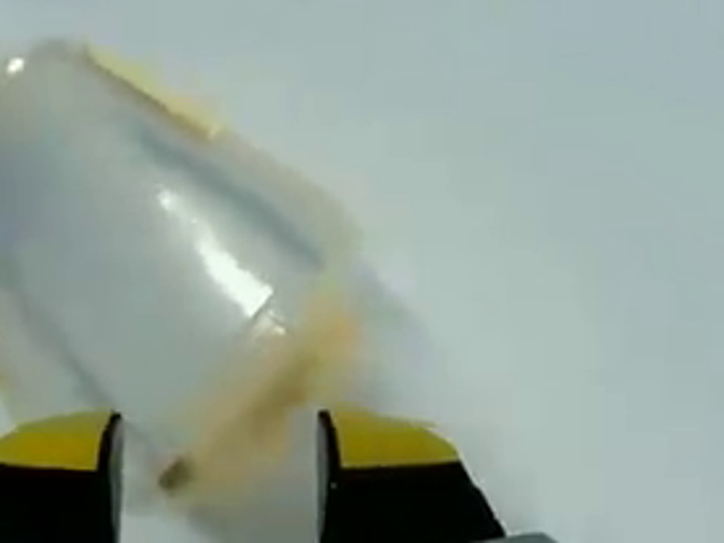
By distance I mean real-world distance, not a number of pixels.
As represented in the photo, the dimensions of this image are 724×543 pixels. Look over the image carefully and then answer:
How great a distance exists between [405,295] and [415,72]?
10.2cm

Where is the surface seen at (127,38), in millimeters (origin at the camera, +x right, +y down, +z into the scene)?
(-131, -132, 275)

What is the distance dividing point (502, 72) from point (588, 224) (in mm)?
79

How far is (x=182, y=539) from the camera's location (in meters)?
0.190

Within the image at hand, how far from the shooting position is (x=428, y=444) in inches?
4.13

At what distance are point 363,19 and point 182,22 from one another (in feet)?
0.339

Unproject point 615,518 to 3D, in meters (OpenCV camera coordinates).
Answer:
(0.096, 0.092, 0.174)

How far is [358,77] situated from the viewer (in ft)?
0.800

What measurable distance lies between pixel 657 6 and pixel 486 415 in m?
0.209

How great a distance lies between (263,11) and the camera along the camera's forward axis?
266 mm

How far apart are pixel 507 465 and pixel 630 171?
0.122 m

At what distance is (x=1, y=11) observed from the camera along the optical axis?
0.309m

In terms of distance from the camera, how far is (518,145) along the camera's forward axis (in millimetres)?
222

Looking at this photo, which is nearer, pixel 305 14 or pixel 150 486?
pixel 150 486

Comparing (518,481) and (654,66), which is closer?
(518,481)

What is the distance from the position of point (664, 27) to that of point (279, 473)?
0.261m

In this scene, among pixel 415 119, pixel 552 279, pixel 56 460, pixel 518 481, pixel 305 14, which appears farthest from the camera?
pixel 305 14

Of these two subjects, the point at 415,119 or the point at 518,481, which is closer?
the point at 518,481

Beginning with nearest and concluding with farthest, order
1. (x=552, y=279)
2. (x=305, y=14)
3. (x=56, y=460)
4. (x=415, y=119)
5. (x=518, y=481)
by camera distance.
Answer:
(x=56, y=460) < (x=518, y=481) < (x=552, y=279) < (x=415, y=119) < (x=305, y=14)

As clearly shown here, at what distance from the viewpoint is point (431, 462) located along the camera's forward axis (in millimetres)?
98

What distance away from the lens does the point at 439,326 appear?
8.07 inches

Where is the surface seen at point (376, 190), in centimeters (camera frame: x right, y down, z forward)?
(0.6, -3.2, 22.5)

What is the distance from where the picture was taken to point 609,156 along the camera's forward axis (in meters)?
0.215
